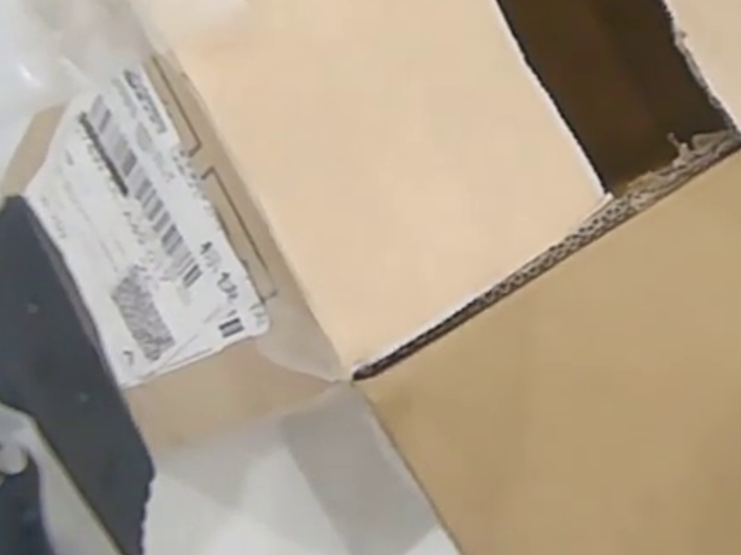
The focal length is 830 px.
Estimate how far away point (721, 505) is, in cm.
22.8
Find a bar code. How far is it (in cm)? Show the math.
Pixel: (131, 297)
Endpoints: (123, 274), (159, 359)
Span in the image = sqrt((159 - 123)^2 + (359 - 274)^2) = 92 px
Actual span ≈ 2.8 cm
Depth = focal length * actual span / span in the image = 830 * 2.8 / 92 = 25.3 cm
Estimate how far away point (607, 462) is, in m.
0.214
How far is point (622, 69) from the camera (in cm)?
43.1
